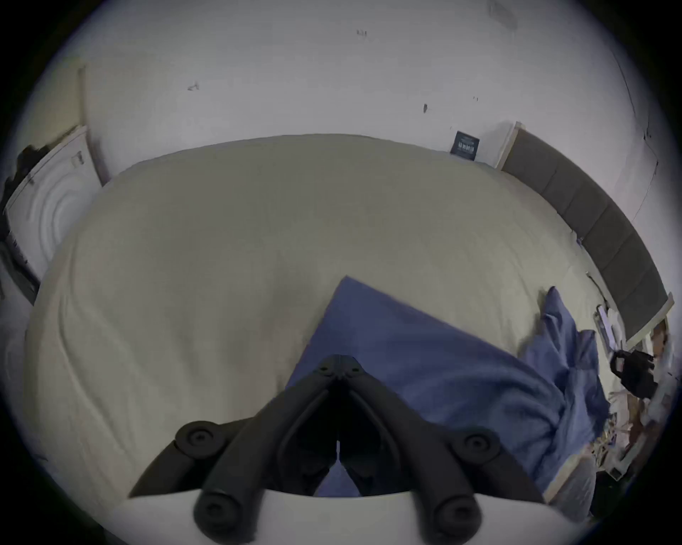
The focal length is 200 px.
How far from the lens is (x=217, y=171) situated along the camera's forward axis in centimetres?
38.7

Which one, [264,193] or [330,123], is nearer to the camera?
[264,193]

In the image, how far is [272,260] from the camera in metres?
0.228

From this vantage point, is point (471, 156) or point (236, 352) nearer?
point (236, 352)

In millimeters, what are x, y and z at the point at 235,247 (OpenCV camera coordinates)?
(-136, -34, 234)

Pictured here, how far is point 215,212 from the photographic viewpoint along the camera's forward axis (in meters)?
0.278

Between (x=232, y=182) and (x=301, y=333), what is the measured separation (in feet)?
1.136

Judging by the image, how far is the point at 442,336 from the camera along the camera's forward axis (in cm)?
18.7

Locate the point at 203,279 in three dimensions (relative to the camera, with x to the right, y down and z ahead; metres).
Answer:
(-0.161, 0.007, 0.199)

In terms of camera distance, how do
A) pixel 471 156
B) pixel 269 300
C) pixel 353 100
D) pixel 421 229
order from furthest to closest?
pixel 471 156, pixel 353 100, pixel 421 229, pixel 269 300

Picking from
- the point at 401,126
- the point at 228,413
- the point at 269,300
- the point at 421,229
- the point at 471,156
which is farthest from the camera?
the point at 471,156

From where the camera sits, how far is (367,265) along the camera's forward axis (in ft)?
0.786

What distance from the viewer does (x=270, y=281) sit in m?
0.209

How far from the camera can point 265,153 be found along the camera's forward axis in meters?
0.476

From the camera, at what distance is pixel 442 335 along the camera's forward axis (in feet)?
0.615

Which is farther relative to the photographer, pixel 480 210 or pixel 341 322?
pixel 480 210

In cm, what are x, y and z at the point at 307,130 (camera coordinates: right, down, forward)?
(-14.0, -58.1, 67.8)

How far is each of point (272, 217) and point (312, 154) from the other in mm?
317

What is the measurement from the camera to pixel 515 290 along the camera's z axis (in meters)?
0.248

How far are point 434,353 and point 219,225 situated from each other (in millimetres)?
320

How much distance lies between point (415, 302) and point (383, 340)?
2.53 inches

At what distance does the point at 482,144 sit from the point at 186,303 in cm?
135.6

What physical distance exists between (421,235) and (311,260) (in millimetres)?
175
